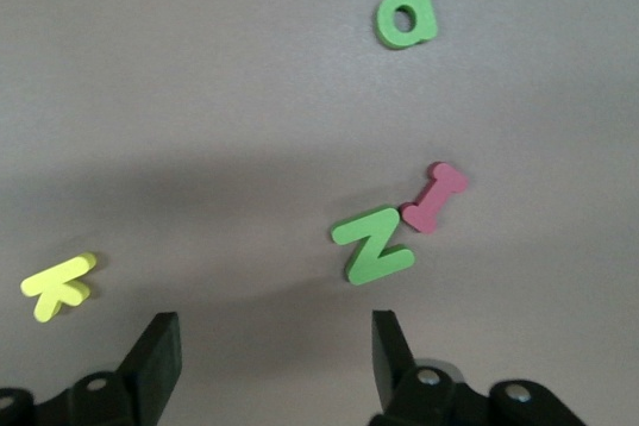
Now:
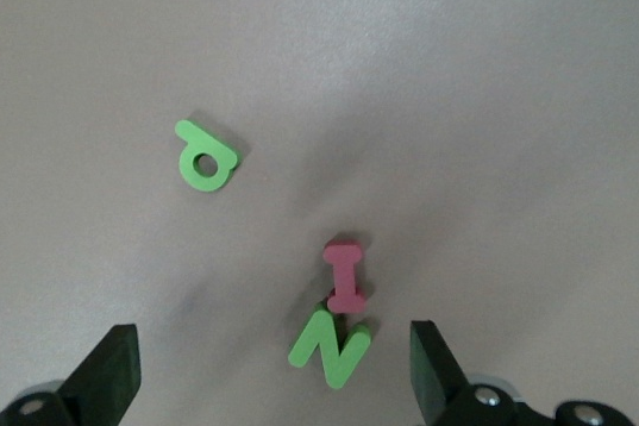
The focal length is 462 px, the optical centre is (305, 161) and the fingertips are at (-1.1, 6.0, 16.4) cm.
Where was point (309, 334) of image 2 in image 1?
[368, 223]
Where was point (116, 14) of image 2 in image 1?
out of view
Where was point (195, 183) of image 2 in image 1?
[384, 26]
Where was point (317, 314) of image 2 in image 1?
[389, 211]
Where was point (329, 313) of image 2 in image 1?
[399, 217]
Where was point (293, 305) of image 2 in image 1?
[366, 190]
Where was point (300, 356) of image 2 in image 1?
[345, 235]
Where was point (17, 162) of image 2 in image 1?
out of view
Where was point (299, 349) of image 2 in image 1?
[349, 228]
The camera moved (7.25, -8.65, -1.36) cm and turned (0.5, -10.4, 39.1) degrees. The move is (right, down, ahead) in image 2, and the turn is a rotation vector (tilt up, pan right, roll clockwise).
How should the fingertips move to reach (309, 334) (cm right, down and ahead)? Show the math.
Same point in image 1: (368, 223)
Lens distortion: small
Corrected for the turn = (368, 223) rotated by (-0.5, 10.4, -39.1) degrees = (478, 145)
Parallax in y = 145 - 334 = -189 px
Pixels from centre = 145 - 161 = -16 px
Depth = (focal length * move down - pixels from centre * move ahead) / parallax = (462 * (-8.65) - (-16) * (-1.36)) / (-189) = (-3996.3 - 21.76) / (-189) = -4018.06 / (-189) = 21.3 cm
Right of the camera = (x - centre x) * depth / focal length = (309 - 305) * 21.3 / 462 = 0.2 cm
Down from the camera = (y - centre y) * depth / focal length = (334 - 161) * 21.3 / 462 = 8.0 cm
Offset = (right, down, depth) - fingertips = (0.2, 8.0, 21.3) - (-1.1, 6.0, 16.4) = (1.3, 2.0, 4.9) cm
Between the fingers? no
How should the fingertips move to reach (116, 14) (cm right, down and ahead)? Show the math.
Same point in image 1: out of view, so can't triangulate
Depth ~ 20.8 cm
Right of the camera = (x - centre x) * depth / focal length = (116 - 305) * 20.8 / 462 = -8.5 cm
Down from the camera = (y - centre y) * depth / focal length = (14 - 161) * 20.8 / 462 = -6.6 cm
Offset = (right, down, depth) - fingertips = (-8.5, -6.6, 20.8) - (-1.1, 6.0, 16.4) = (-7.4, -12.6, 4.4) cm
Between the fingers? no
